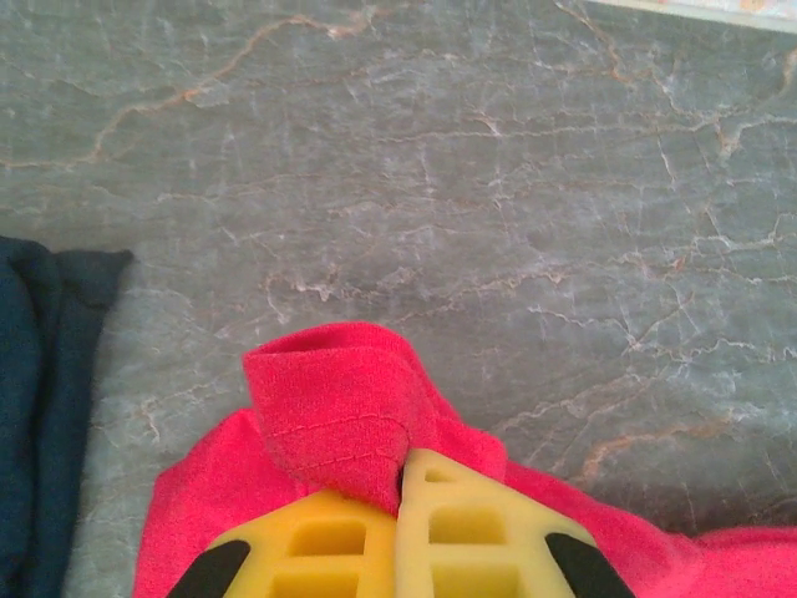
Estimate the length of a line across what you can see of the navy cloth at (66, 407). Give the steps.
Actual size ≈ 15.3 cm
Edge pixels: (66, 252), (66, 572)
Size in the image = 572 - 252 = 320 px
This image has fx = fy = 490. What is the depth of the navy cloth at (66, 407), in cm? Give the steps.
Distance from the camera = focal length * actual size / size in the image = 490 * 15.3 / 320 = 23.4 cm
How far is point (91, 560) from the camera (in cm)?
23.5
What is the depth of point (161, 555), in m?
0.214
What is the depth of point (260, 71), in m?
0.294
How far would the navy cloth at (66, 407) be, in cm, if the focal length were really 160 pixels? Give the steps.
Distance from the camera = focal length * actual size / size in the image = 160 * 15.3 / 320 = 7.7 cm
